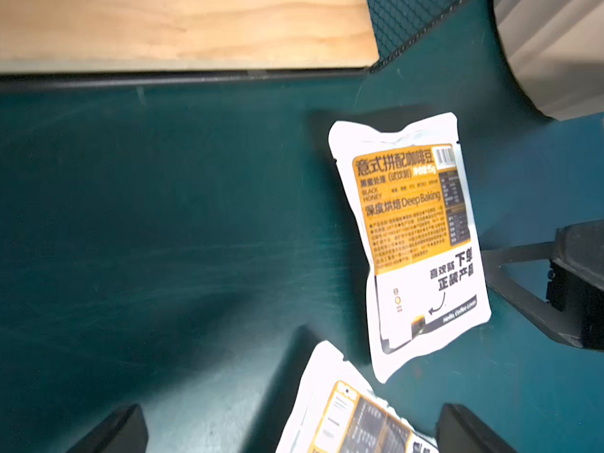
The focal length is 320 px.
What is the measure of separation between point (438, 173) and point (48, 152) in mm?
177

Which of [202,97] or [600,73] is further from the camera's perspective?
[600,73]

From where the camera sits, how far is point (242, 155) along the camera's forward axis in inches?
5.48

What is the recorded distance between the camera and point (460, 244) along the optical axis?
0.596 feet

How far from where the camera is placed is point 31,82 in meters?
0.104

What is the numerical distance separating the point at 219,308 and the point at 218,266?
1.6 centimetres

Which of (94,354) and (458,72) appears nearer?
(94,354)

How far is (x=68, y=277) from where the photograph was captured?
10.7 cm

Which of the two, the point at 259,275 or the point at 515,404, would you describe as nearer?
the point at 259,275

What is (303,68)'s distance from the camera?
15.4cm

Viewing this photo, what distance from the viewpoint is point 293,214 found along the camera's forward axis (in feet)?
0.490

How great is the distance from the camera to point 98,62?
0.106 m

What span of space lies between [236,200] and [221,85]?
0.048m

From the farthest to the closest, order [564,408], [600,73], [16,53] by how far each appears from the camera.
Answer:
[564,408]
[600,73]
[16,53]

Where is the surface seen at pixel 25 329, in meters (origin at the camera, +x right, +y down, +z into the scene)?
(-0.090, 0.031, 0.101)

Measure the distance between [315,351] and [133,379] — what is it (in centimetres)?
7.5

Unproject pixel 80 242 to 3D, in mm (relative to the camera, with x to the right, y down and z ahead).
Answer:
(-78, 5, 109)

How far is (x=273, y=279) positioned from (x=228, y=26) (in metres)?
0.103

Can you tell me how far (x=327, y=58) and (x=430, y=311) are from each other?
0.434ft

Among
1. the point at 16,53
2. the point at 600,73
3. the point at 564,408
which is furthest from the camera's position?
the point at 564,408

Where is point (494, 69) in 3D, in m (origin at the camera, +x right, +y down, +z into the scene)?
(0.141, -0.109, 0.235)

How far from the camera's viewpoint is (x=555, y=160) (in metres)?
0.269

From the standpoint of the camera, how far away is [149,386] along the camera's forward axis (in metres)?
0.117
